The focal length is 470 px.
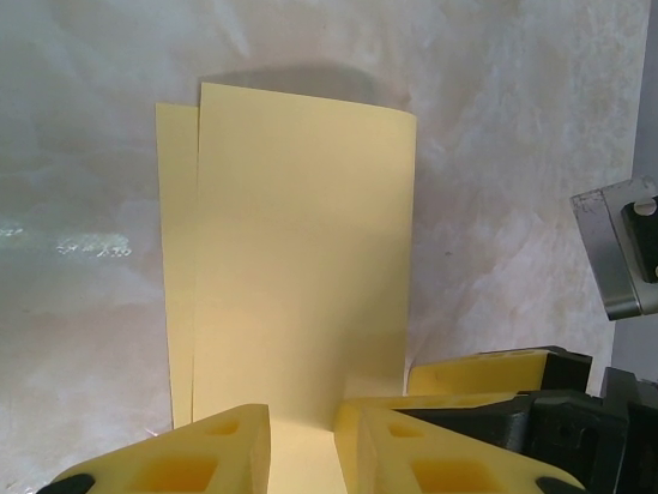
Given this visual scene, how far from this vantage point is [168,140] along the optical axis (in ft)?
0.426

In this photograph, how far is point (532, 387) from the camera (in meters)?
0.185

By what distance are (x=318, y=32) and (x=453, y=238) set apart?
0.406 feet

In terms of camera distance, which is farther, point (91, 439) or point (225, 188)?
point (225, 188)

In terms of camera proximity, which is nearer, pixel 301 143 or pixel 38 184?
pixel 38 184

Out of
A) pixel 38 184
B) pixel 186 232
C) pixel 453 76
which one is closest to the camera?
pixel 38 184

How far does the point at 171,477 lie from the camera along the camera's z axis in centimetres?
7.0

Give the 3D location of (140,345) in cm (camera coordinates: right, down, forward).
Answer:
(-5.3, 2.8, 12.9)

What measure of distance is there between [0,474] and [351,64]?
167 millimetres

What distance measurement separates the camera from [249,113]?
0.481 feet

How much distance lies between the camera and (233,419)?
8.2cm

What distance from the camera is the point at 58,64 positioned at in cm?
10.9

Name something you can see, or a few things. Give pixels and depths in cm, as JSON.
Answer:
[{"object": "sheet", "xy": [301, 264], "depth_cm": 15.5}]

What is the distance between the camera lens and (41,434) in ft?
0.368

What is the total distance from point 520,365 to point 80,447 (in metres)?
0.158

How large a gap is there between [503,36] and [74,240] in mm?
246

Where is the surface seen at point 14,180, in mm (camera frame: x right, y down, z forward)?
(-72, -15, 104)

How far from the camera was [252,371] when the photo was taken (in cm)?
15.0
